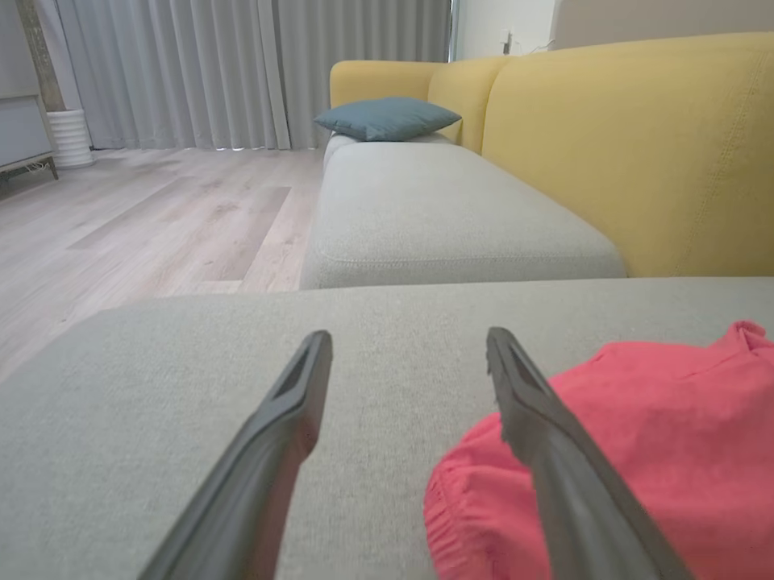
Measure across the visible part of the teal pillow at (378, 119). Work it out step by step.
Actual size ~ 65.4 cm
Edges: (314, 119), (459, 119)
Apparent size = 459 - 314 = 145 px
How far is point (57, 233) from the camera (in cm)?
157.8
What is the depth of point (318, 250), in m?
0.653
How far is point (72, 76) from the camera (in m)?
2.980
